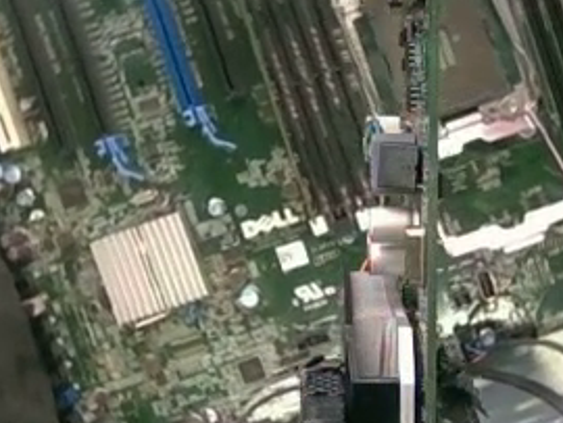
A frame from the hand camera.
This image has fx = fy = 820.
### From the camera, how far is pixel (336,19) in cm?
37.3

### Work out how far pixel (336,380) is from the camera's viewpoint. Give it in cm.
14.6

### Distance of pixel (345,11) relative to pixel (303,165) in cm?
7.4

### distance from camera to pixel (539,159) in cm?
37.5

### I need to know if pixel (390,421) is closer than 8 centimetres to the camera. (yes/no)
No

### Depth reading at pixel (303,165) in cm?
37.9

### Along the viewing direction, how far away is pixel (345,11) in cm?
37.2

